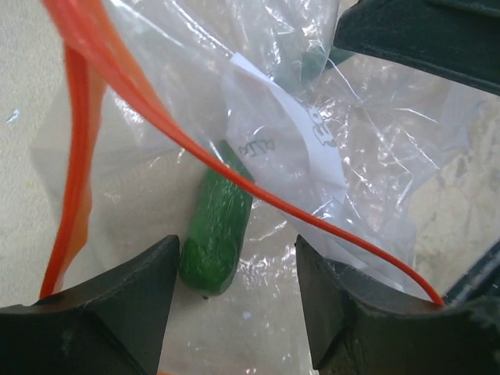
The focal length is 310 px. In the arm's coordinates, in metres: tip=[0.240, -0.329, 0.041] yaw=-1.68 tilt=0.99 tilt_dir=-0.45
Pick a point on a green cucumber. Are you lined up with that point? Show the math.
Green cucumber: pixel (217, 226)
Where the gripper would land if it went straight down: (234, 240)
Error right in the image ≈ -0.008 m
Error up in the image ≈ 0.007 m
Image right, in the arm's axes = (cos(yaw), sin(yaw)) = (cos(-1.68), sin(-1.68)) = (-0.109, -0.994)
Image up, in the arm's axes = (-sin(yaw), cos(yaw)) = (0.994, -0.109)
Move = error right × image right + error up × image up = -0.008 × (-0.109, -0.994) + 0.007 × (0.994, -0.109) = (0.008, 0.007) m
New position = tip + move = (0.240, -0.329) + (0.008, 0.007) = (0.248, -0.322) m
Distance to move = √(0.008² + 0.007²) = 0.011 m
Lined up (within 0.02 m)? 0.011 < 0.02, so yes
